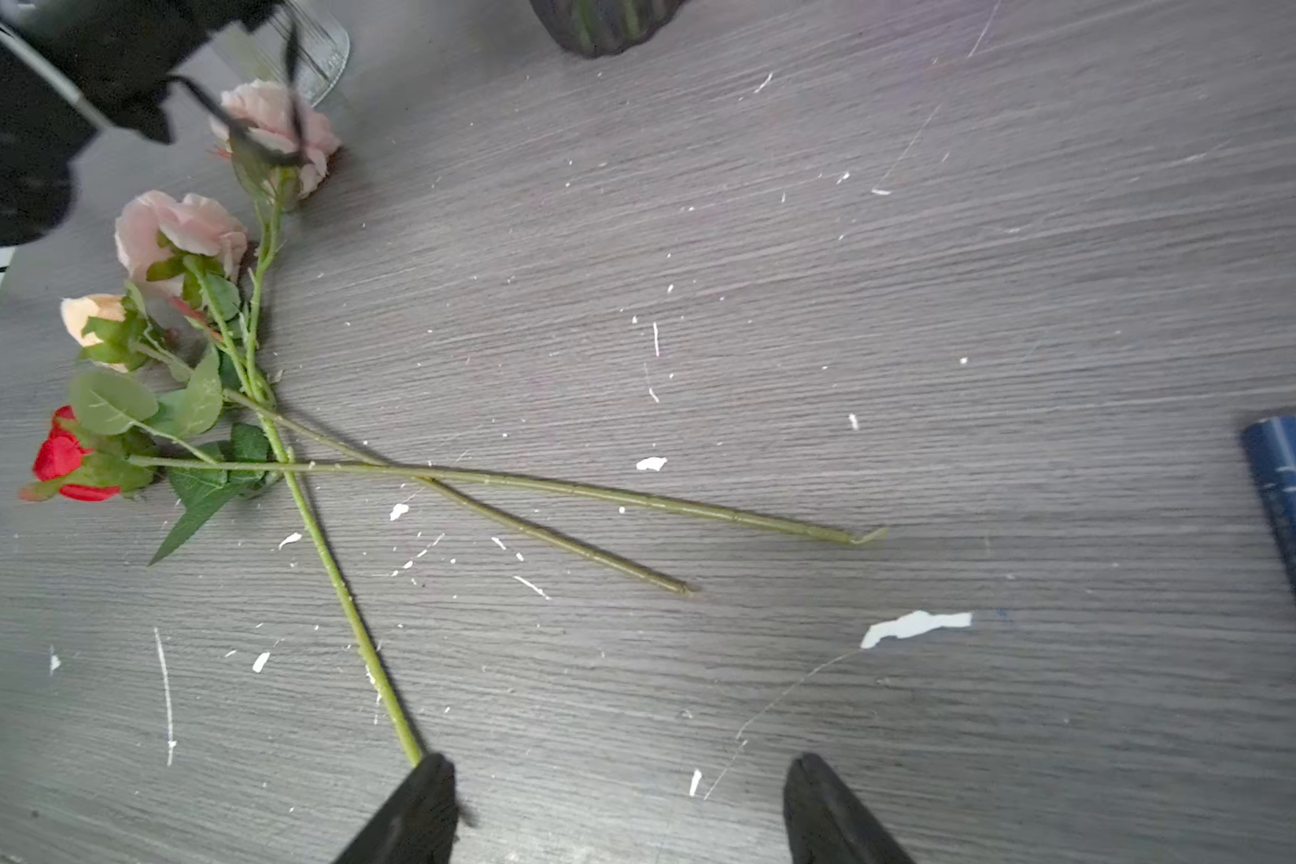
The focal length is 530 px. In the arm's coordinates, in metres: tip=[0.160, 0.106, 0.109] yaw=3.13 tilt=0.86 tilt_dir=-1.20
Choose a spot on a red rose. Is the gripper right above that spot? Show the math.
Red rose: pixel (61, 454)
Going straight down, the gripper lands at: (740, 717)
Offset right in the picture ≈ -0.391 m
Offset up in the picture ≈ 0.133 m
Picture right, in the arm's axes = (cos(yaw), sin(yaw)) = (cos(3.13), sin(3.13)) = (-1.000, 0.012)
Picture up, in the arm's axes = (-sin(yaw), cos(yaw)) = (-0.012, -1.000)
Move = offset right * picture right + offset up * picture up = -0.391 * (-1.000, 0.012) + 0.133 * (-0.012, -1.000) = (0.389, -0.138) m
Target = tip + move = (0.160, 0.106) + (0.389, -0.138) = (0.549, -0.032) m
Length of the move = sqrt(0.389^2 + (-0.138)^2) = 0.413 m
Lined up (within 0.02 m)? 0.413 >= 0.02, so no
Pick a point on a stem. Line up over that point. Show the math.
Stem: pixel (559, 486)
Going straight down, the gripper lands at: (740, 717)
Offset right in the picture ≈ -0.074 m
Offset up in the picture ≈ 0.088 m
Picture right, in the arm's axes = (cos(yaw), sin(yaw)) = (cos(3.13), sin(3.13)) = (-1.000, 0.012)
Picture up, in the arm's axes = (-sin(yaw), cos(yaw)) = (-0.012, -1.000)
Move = offset right * picture right + offset up * picture up = -0.074 * (-1.000, 0.012) + 0.088 * (-0.012, -1.000) = (0.073, -0.089) m
Target = tip + move = (0.160, 0.106) + (0.073, -0.089) = (0.233, 0.017) m
Length of the move = sqrt(0.073^2 + (-0.089)^2) = 0.115 m
Already lined up (within 0.02 m)? 0.115 >= 0.02, so no
